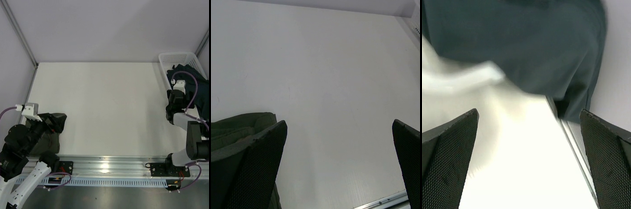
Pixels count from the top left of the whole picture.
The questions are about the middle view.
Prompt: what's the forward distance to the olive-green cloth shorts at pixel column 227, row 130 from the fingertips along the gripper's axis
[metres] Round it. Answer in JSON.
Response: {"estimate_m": 0.11}

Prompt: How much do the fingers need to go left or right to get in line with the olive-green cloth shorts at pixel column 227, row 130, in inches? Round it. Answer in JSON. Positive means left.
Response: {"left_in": 9}

